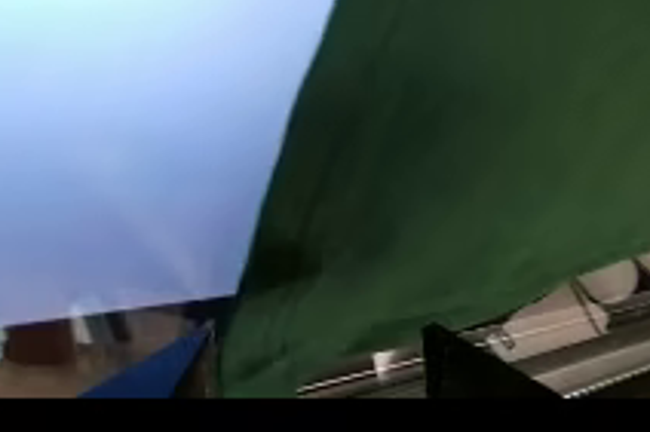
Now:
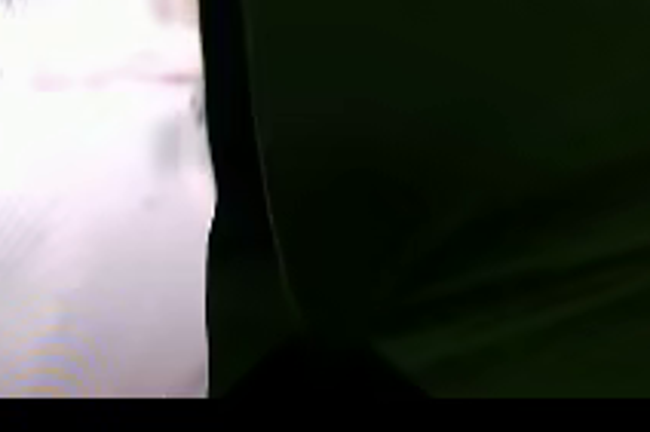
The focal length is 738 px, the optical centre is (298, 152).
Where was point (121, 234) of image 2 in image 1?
out of view
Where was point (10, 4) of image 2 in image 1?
out of view
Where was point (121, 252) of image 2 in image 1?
out of view
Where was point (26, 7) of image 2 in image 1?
out of view
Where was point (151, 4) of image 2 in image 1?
out of view
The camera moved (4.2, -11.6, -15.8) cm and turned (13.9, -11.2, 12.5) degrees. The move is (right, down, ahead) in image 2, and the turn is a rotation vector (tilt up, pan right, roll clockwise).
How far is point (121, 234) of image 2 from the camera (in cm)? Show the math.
Match in image 1: out of view, so can't triangulate
Depth by eye ≈ 23.8 cm
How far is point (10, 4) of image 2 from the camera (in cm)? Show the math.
Match in image 1: out of view, so can't triangulate
Depth by eye ≈ 19.3 cm
